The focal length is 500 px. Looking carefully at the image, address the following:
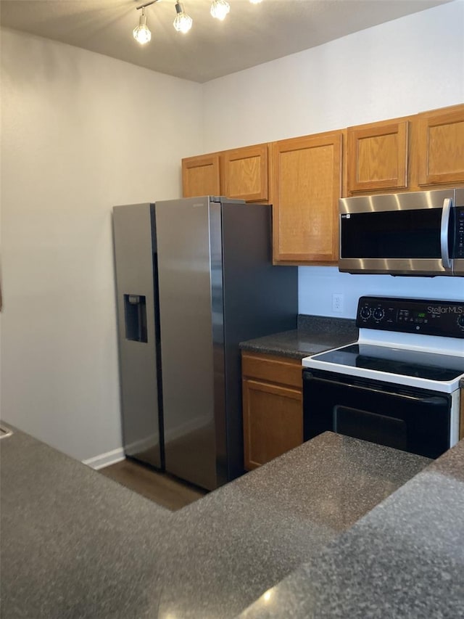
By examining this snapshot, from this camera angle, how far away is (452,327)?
2.47m

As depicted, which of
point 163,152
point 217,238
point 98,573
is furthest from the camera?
point 163,152

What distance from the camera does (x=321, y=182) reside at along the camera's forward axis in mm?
2730

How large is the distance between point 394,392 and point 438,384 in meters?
0.20

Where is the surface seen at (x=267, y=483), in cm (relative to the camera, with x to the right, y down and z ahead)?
(8, 39, 112)

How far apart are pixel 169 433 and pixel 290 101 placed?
223cm

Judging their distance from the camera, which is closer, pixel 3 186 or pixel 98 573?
pixel 98 573

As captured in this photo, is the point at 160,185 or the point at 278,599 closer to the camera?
the point at 278,599

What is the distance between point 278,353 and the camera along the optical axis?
2725 millimetres

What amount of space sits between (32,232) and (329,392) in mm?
1873

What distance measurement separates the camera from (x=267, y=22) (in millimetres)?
2639

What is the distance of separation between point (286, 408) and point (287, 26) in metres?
2.07

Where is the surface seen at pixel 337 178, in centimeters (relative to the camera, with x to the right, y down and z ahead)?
(56, -69, 266)

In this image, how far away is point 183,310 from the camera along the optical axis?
2898 mm

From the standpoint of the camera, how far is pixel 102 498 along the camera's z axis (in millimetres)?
992

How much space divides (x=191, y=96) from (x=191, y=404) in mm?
2226

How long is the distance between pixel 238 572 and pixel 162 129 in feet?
10.6

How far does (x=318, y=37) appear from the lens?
113 inches

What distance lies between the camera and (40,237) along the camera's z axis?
9.54 feet

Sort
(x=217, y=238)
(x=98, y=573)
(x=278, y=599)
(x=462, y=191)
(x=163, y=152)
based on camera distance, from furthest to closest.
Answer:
(x=163, y=152), (x=217, y=238), (x=462, y=191), (x=98, y=573), (x=278, y=599)

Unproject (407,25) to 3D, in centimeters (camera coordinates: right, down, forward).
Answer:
(92, -149, 263)

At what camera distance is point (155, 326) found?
3074 millimetres

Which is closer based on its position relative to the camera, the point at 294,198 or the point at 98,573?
the point at 98,573
